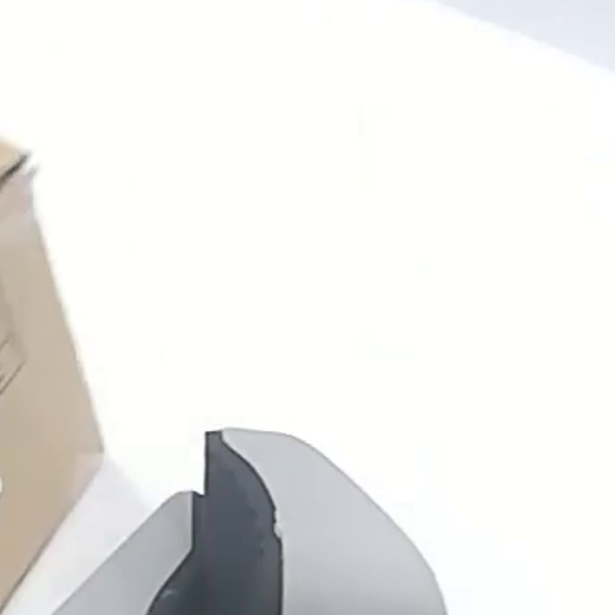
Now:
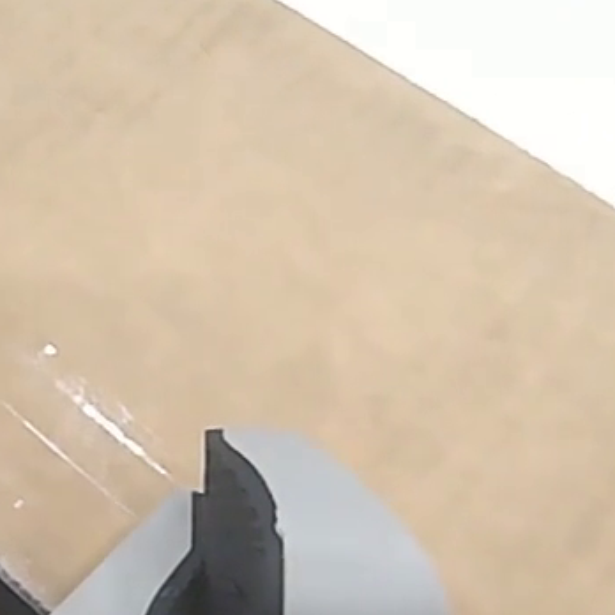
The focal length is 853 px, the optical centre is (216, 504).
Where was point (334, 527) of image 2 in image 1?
moved
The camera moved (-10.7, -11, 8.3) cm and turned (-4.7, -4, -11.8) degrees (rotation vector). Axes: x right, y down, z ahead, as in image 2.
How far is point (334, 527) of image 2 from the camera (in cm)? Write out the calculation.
Match in image 1: it moved, so can't triangulate
Depth by eye ≈ 9.9 cm
